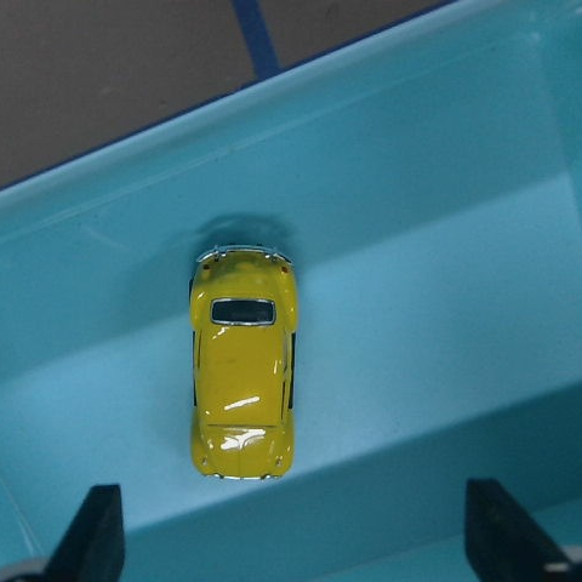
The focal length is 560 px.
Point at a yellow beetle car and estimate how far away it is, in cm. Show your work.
Pixel: (241, 285)
Opposite edges: (244, 245), (244, 478)
Size in pixels = 478 - 245 = 233 px
Real size ≈ 10.0 cm
Depth = focal length * real size / size in pixels = 560 * 10.0 / 233 = 24.0 cm
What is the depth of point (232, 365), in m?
0.223
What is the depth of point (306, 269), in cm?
24.7
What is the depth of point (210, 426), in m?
0.232
